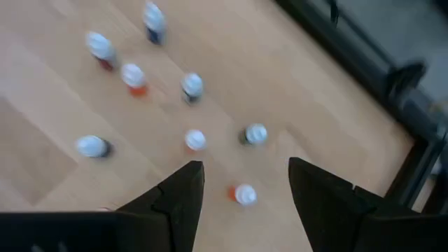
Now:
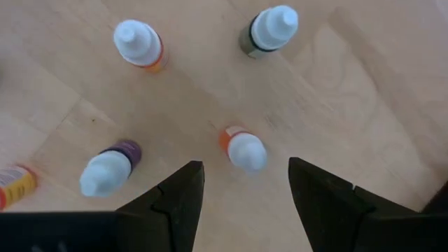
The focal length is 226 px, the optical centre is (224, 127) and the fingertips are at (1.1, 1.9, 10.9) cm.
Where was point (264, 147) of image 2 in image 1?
[255, 191]
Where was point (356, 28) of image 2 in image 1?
[300, 133]
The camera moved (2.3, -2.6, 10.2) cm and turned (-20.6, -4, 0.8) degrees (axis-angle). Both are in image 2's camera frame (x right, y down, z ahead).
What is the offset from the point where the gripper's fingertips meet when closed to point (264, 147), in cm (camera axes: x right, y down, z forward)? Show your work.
Same point in image 1: (255, 191)
Lens distortion: small
Corrected for the turn = (255, 191) rotated by (20.6, 4, -0.8) degrees = (270, 108)
Parallax in y = 108 - 147 = -39 px
Pixels from centre = 108 - 127 = -19 px
Depth = (focal length * move down - pixels from centre * move ahead) / parallax = (226 * (-2.6) - (-19) * 10.2) / (-39) = (-587.6 - (-193.8)) / (-39) = -393.8 / (-39) = 10.1 cm
Right of the camera = (x - centre x) * depth / focal length = (264 - 224) * 10.1 / 226 = 1.8 cm
Down from the camera = (y - centre y) * depth / focal length = (147 - 127) * 10.1 / 226 = 0.9 cm
Offset = (right, down, depth) - fingertips = (1.8, 0.9, 10.1) - (1.1, 1.9, 10.9) = (0.7, -1.0, -0.8) cm
Between the fingers? maybe
